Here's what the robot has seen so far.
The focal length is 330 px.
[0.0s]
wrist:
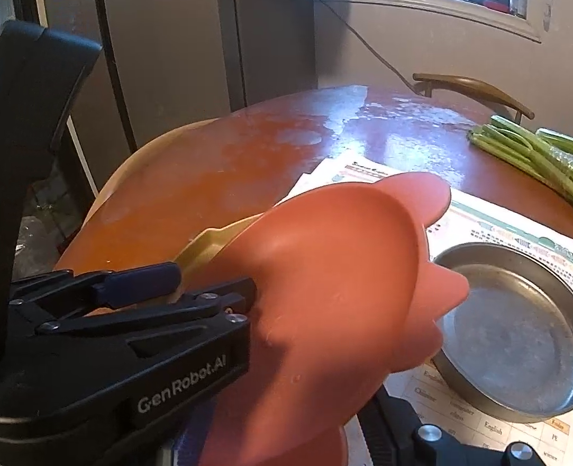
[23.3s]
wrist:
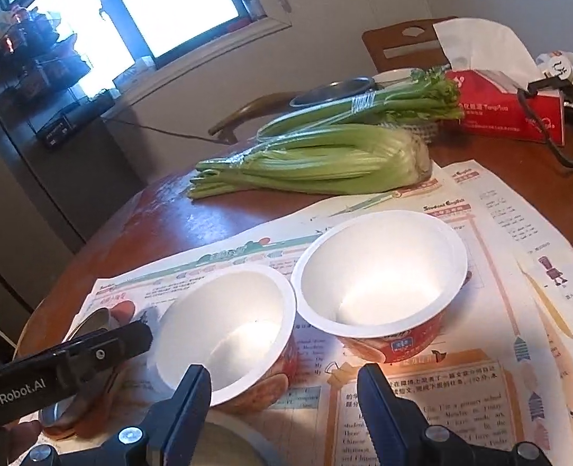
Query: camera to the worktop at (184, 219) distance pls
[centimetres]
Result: 51.6 cm or so.
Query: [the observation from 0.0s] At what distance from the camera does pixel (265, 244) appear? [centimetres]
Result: About 17.0 cm.
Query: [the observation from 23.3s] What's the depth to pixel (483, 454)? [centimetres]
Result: The depth is 6.0 cm.
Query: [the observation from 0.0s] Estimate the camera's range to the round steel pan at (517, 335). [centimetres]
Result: I'd estimate 16.8 cm.
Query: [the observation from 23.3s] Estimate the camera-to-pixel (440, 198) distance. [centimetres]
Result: Estimated at 30.1 cm.
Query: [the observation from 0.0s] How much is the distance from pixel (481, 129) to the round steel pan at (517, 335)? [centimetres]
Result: Best guess: 36.8 cm.
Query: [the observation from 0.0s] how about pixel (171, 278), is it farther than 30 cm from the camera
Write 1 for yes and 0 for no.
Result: 0
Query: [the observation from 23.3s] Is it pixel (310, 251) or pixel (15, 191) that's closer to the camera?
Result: Pixel (310, 251) is closest.
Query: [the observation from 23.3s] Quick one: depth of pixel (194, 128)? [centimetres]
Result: Somewhere near 139.9 cm.
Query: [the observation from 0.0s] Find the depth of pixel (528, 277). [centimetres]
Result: I'd estimate 19.9 cm.
